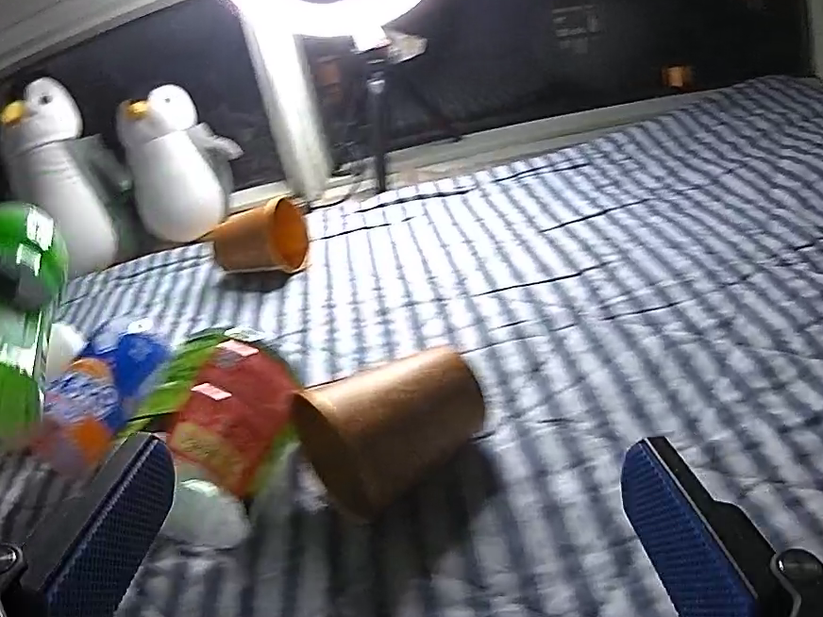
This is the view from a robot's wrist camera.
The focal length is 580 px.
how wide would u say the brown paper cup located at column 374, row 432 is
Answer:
5.7 cm
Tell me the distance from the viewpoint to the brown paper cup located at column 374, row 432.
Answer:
24.8 cm
